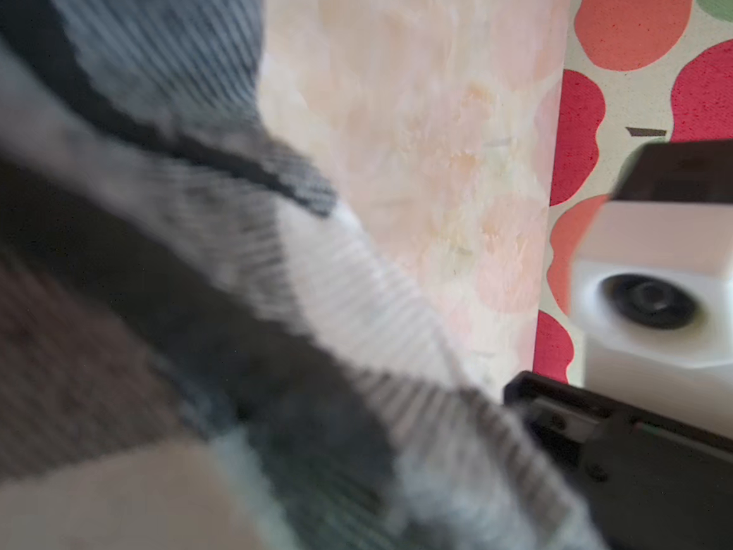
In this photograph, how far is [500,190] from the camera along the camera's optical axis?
1.405ft

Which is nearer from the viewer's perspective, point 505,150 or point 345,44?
point 345,44

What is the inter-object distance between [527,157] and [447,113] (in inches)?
8.90

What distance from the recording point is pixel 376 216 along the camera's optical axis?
0.245 meters

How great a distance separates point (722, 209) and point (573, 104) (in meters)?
0.635

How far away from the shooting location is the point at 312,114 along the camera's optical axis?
7.51 inches

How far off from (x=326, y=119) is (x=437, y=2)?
13.2 centimetres

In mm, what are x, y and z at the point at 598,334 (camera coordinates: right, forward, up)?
(53, 104, -13)

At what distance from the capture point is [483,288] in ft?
1.377

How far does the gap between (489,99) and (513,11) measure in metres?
0.083

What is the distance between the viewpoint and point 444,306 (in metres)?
0.345

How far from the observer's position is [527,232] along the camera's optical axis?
0.543 metres

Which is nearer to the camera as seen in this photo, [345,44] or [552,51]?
[345,44]

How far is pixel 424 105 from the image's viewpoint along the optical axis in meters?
0.279

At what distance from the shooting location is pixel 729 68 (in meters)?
0.568

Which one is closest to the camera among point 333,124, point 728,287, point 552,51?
point 728,287

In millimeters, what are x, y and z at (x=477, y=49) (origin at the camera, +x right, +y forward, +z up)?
(80, 338, 157)

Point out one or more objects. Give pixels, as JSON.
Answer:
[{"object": "checked sleeve", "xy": [143, 46]}]
